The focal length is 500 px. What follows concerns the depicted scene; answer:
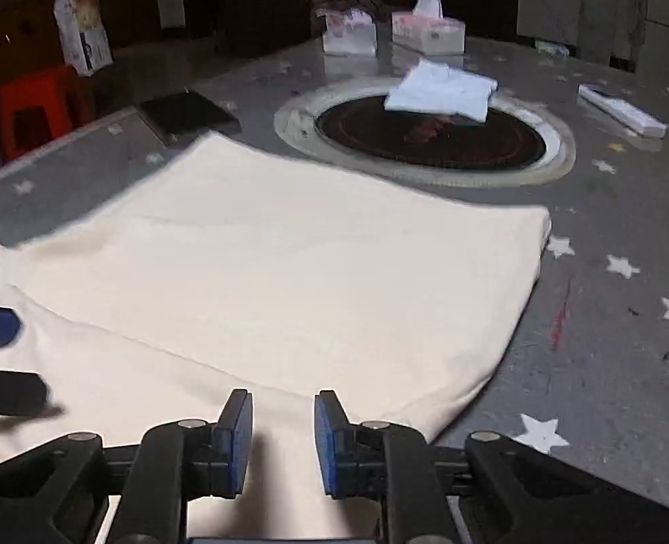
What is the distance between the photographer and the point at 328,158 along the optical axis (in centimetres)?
42.3

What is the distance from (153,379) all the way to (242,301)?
6.6 centimetres

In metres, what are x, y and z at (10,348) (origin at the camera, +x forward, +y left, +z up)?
(0.215, 0.164, -0.039)

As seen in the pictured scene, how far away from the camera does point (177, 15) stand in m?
4.51

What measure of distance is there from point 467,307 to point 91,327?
190 millimetres

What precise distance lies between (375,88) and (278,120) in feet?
0.56

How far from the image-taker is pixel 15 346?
21.6 centimetres

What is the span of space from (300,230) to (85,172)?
238mm

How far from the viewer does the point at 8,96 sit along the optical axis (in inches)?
63.34

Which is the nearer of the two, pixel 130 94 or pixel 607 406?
pixel 607 406

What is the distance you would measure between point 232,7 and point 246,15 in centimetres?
14.9

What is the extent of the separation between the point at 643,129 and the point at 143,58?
172.62 inches

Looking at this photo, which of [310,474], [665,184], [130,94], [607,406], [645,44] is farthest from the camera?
[645,44]

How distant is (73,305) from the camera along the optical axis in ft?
0.81

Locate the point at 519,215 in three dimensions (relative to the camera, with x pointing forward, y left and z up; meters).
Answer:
(0.308, -0.120, 0.036)

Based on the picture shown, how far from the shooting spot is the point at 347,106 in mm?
551

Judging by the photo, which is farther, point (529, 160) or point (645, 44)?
point (645, 44)

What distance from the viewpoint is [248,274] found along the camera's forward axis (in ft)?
0.90

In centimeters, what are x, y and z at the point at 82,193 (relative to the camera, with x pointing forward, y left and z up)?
(37.9, 20.9, 6.7)

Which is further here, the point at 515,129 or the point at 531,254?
the point at 515,129

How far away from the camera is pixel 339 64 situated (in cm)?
71.1

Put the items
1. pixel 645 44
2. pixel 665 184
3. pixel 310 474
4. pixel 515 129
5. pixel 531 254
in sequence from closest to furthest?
pixel 310 474, pixel 531 254, pixel 665 184, pixel 515 129, pixel 645 44

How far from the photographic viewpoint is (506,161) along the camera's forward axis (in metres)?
0.43
